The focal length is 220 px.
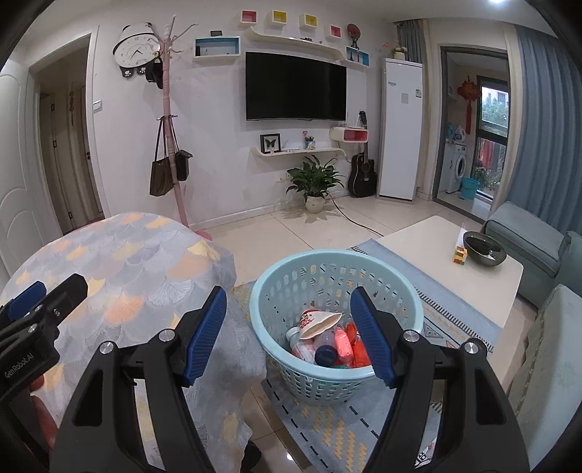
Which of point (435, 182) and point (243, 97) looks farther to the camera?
point (435, 182)

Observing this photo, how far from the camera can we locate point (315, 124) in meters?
2.057

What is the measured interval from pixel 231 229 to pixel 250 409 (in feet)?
5.411

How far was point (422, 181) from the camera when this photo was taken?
2.556 metres

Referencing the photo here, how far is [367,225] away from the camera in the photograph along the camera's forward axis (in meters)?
1.980

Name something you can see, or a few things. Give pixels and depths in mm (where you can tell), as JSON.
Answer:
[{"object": "sofa", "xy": [527, 247]}, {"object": "dark bowl", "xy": [484, 249]}, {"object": "light blue basket", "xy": [284, 291], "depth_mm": 426}, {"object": "potted plant", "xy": [315, 182], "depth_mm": 2003}, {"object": "pink coat rack", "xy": [171, 138], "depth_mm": 1291}, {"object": "white coffee table", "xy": [437, 251], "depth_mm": 875}]

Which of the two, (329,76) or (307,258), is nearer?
(307,258)

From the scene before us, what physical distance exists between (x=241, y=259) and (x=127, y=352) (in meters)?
1.519

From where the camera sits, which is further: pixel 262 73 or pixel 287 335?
pixel 262 73

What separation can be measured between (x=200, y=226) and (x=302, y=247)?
3.147 ft

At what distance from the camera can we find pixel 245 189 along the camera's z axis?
2010 millimetres

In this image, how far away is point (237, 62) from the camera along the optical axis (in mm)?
1428

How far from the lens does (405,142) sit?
2.186 m

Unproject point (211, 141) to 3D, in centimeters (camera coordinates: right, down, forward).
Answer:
(-66.1, -79.3, 166.5)

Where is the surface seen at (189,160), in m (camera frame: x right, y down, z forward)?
(-0.832, -0.630, 1.641)

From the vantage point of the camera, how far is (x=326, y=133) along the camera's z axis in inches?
85.36

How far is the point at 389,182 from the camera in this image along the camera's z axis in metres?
2.488

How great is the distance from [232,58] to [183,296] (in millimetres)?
1985
